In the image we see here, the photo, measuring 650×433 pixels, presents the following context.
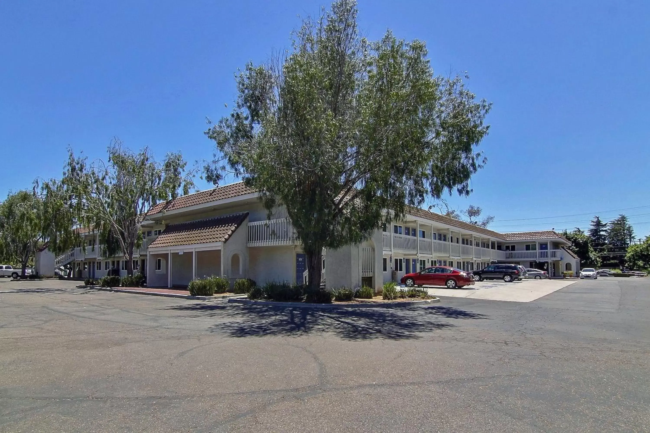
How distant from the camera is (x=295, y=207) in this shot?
17.1 m

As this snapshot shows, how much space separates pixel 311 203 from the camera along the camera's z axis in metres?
16.9

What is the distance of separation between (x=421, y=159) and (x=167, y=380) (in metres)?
12.2

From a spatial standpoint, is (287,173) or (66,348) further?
(287,173)

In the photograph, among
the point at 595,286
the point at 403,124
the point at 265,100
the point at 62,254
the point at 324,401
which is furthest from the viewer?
the point at 62,254

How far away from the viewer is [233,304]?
18.7 metres

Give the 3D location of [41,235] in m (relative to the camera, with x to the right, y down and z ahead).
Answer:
(-23.45, 1.61, 37.81)

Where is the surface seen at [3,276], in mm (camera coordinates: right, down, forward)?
(-39032, 7306, 55469)

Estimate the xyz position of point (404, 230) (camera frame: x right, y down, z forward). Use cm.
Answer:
(656, 119, 3772)

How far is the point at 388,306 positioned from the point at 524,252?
47.0 metres

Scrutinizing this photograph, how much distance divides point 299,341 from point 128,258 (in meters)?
25.1

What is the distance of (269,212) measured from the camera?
61.9ft

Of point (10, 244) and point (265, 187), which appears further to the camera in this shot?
point (10, 244)

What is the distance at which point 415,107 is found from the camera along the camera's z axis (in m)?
15.9

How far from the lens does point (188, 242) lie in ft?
85.2

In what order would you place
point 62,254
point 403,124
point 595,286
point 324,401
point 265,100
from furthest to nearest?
point 62,254 > point 595,286 > point 265,100 > point 403,124 > point 324,401

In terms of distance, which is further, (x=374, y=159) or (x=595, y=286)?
(x=595, y=286)

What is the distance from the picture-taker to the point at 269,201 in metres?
18.4

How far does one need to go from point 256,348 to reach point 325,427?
4.52 metres

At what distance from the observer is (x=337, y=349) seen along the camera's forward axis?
900 cm

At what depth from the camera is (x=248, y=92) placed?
63.6ft

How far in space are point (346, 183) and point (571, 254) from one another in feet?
175

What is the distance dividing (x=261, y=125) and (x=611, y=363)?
46.8ft
